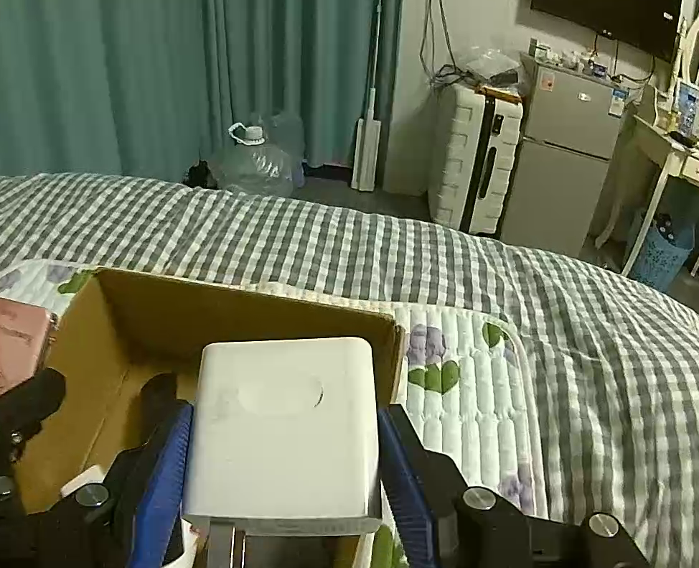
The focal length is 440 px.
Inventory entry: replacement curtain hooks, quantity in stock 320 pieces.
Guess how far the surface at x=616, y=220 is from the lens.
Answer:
184.7 cm
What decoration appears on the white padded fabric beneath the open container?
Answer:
It is decorated with purple flowers and green leaves.
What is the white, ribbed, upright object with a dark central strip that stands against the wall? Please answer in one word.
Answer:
Suitcase
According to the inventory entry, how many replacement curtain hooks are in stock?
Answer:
320 pieces
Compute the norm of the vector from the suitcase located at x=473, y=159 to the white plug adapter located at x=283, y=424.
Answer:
162.3 cm
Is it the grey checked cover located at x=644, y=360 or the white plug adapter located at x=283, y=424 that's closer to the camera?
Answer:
the white plug adapter
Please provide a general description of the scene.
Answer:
A gripper with blue pads holds a white device with metal prongs above an open cardboard box on a bed. Behind the bed are green curtains, a large clear plastic bottle, a suitcase and a refrigerator. Part of a dark screen is visible on the wall, and a pale table stands at the right.
